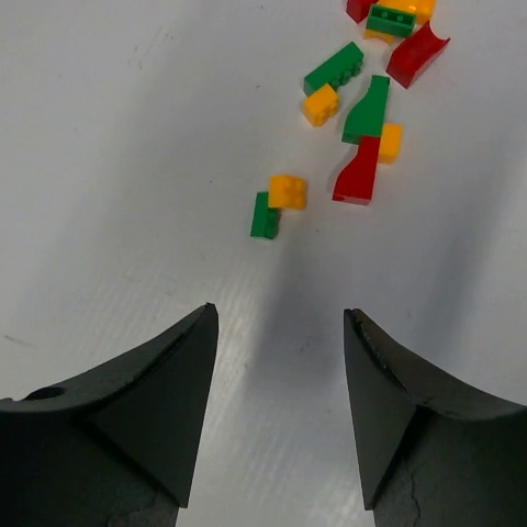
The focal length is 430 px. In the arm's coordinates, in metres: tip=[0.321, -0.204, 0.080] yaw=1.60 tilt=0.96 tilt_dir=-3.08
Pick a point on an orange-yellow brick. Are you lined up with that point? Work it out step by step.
Orange-yellow brick: at (287, 189)
Going straight down, the gripper lands at: (293, 311)
Error right in the image ≈ -0.003 m
Error up in the image ≈ 0.062 m
Image right, in the arm's axes = (cos(yaw), sin(yaw)) = (cos(1.60), sin(1.60)) = (-0.029, 1.000)
Image up, in the arm's axes = (-sin(yaw), cos(yaw)) = (-1.000, -0.029)
Move = error right × image right + error up × image up = -0.003 × (-0.029, 1.000) + 0.062 × (-1.000, -0.029) = (-0.062, -0.005) m
Target = tip + move = (0.321, -0.204) + (-0.062, -0.005) = (0.259, -0.209) m
Length of the move = √((-0.062)² + (-0.005)²) = 0.062 m
Lined up (within 0.02 m)? 0.062 ≥ 0.02, so no
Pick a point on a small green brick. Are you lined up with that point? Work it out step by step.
Small green brick: at (367, 115)
Going straight down, the gripper lands at: (293, 311)
Error right in the image ≈ 0.037 m
Error up in the image ≈ 0.099 m
Image right, in the arm's axes = (cos(yaw), sin(yaw)) = (cos(1.60), sin(1.60)) = (-0.029, 1.000)
Image up, in the arm's axes = (-sin(yaw), cos(yaw)) = (-1.000, -0.029)
Move = error right × image right + error up × image up = 0.037 × (-0.029, 1.000) + 0.099 × (-1.000, -0.029) = (-0.100, 0.034) m
Target = tip + move = (0.321, -0.204) + (-0.100, 0.034) = (0.221, -0.170) m
Length of the move = √((-0.100)² + 0.034²) = 0.106 m
Lined up (within 0.02 m)? 0.106 ≥ 0.02, so no
